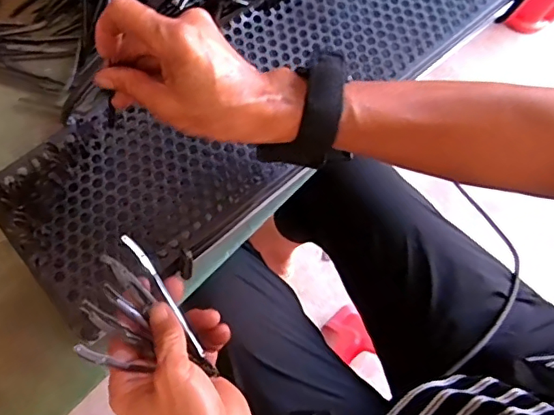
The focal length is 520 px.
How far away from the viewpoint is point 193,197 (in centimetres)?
40.8

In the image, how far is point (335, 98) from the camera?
32.1 cm

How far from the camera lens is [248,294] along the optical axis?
535mm

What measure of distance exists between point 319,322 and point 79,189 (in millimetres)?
754

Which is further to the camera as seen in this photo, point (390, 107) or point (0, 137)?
point (0, 137)

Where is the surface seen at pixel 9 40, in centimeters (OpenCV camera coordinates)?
(-27.5, -17.2, 49.2)

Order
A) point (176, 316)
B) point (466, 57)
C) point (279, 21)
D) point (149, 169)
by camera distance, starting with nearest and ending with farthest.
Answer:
point (176, 316)
point (149, 169)
point (279, 21)
point (466, 57)

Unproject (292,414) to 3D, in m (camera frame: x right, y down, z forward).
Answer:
(0.012, 0.191, 0.500)

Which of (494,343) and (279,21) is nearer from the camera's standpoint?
(279,21)

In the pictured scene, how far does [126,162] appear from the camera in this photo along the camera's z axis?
15.91 inches

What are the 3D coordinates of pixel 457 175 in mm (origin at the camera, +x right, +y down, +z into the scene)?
(112, -21, 346)

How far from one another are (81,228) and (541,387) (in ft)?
1.238

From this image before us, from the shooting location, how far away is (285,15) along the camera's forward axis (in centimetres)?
46.1

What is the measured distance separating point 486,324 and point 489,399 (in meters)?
0.108

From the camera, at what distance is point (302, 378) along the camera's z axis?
1.678ft

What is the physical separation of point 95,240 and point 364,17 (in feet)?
0.991

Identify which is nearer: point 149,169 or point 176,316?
point 176,316

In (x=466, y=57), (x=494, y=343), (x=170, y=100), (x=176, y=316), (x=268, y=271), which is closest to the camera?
(x=170, y=100)

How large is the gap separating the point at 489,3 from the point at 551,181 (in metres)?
0.231

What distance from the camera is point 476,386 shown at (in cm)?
45.1

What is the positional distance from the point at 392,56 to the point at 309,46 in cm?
7.2

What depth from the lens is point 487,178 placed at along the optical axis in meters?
0.344

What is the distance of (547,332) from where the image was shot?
1.747 ft
